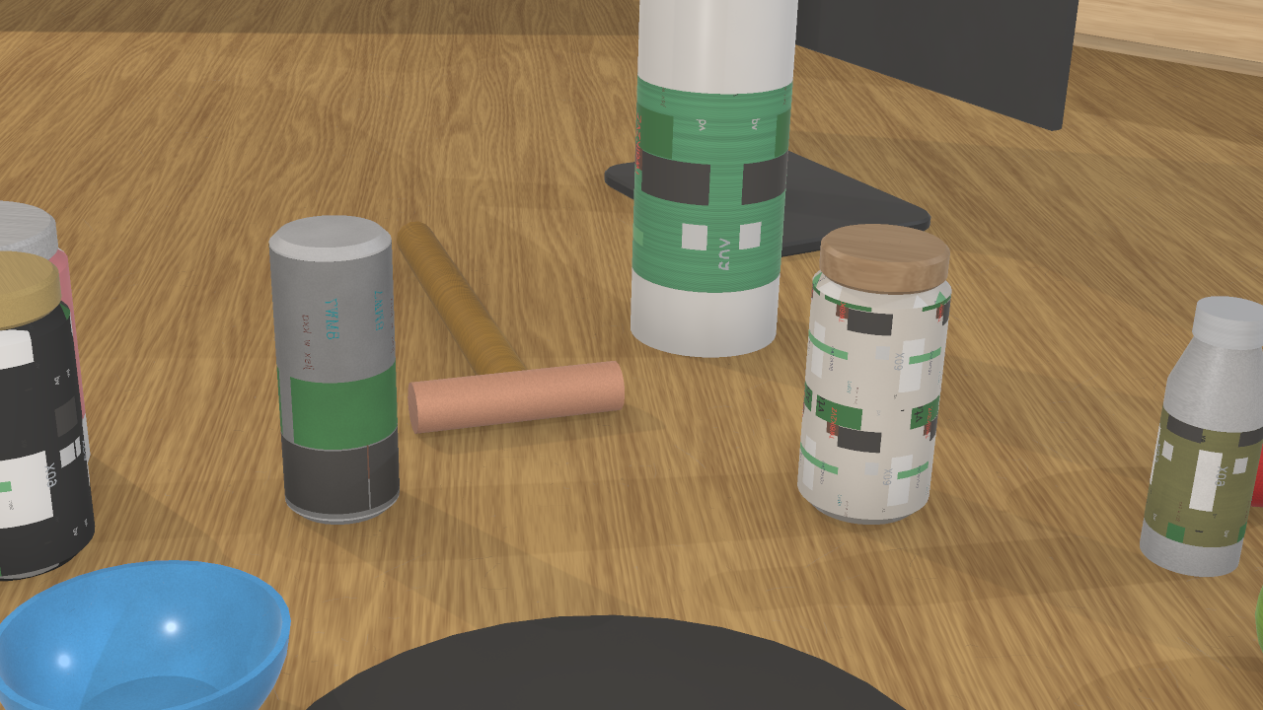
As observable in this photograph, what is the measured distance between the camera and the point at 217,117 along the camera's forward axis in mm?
1400

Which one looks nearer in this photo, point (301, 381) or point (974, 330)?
point (301, 381)

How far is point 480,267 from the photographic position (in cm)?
106.4

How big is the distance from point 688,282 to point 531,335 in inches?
4.11

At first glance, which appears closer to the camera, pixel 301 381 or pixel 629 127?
pixel 301 381

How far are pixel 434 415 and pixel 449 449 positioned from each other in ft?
0.062

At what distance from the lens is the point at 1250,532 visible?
0.756m

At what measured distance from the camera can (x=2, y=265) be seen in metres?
0.670

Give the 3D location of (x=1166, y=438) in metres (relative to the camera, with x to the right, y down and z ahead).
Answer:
(0.235, 0.037, 0.708)

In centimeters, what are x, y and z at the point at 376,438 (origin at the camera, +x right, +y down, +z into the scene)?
(-11.5, 3.8, 72.7)

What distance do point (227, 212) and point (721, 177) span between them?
0.432 m

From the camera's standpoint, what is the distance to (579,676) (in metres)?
0.614

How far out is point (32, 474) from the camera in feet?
2.189

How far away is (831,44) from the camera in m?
1.097

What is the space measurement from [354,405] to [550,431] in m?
0.147

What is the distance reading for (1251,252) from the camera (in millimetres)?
1136

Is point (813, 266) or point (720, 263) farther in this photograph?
point (813, 266)
